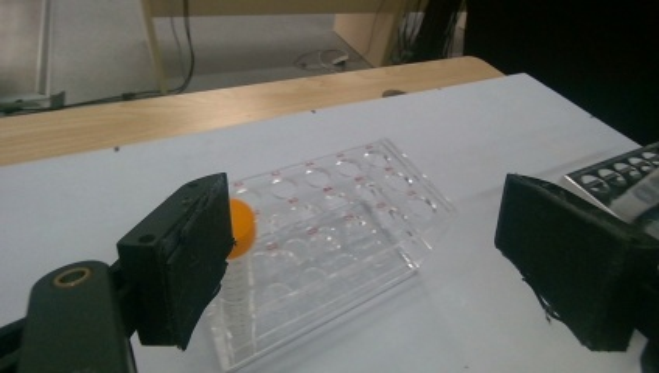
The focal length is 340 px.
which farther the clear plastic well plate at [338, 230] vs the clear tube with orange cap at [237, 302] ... clear plastic well plate
